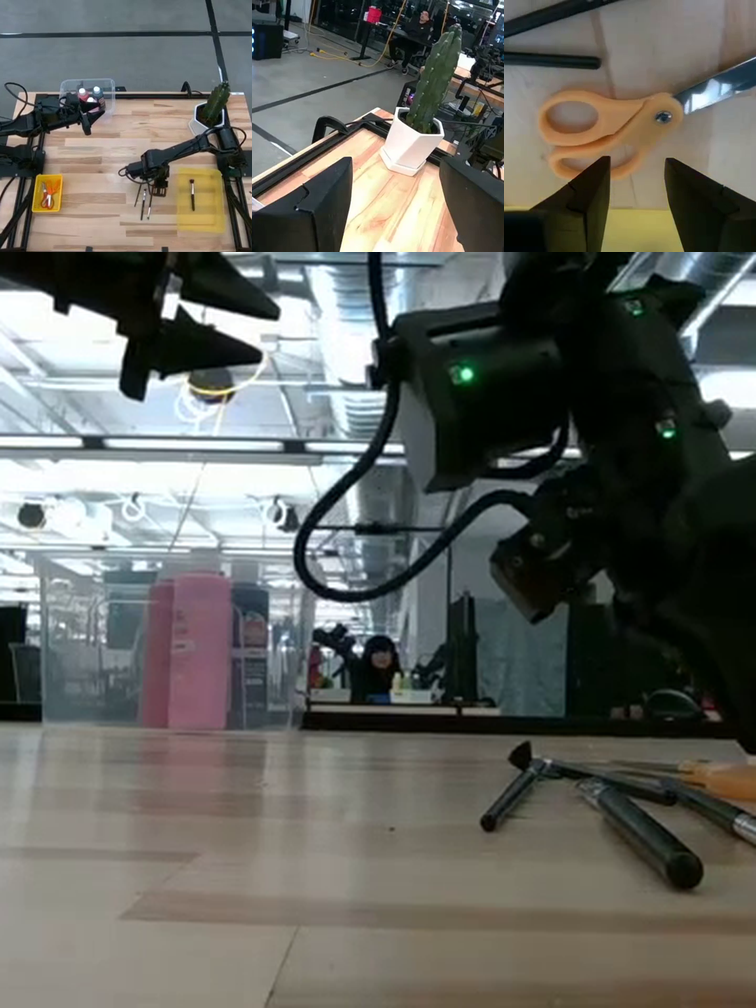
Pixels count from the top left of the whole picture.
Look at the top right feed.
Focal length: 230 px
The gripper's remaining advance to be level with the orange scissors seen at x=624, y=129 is 5 mm.
